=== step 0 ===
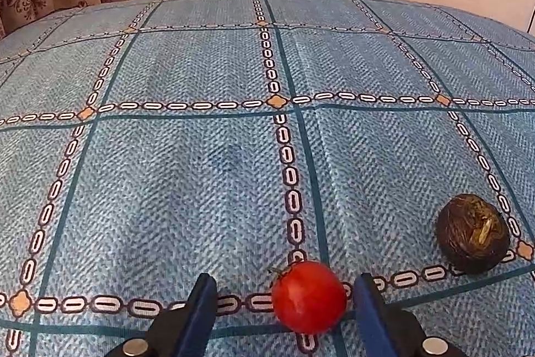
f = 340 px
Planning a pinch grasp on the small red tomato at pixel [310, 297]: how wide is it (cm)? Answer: ~3 cm.
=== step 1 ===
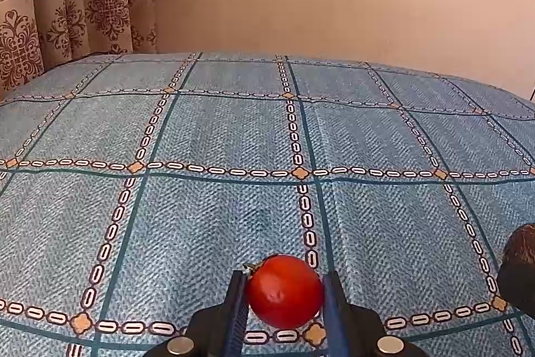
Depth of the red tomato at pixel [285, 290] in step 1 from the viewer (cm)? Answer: ~11 cm.
